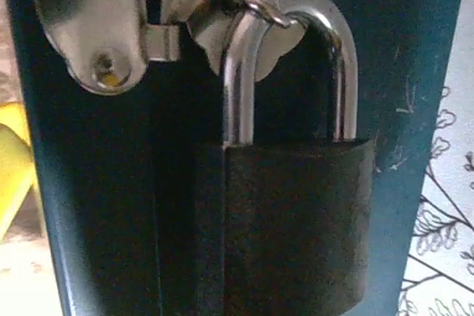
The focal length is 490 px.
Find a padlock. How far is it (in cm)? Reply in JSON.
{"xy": [284, 208], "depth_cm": 7.1}
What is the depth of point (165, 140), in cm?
7.7
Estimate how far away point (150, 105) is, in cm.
7.5
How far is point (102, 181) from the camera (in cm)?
7.7
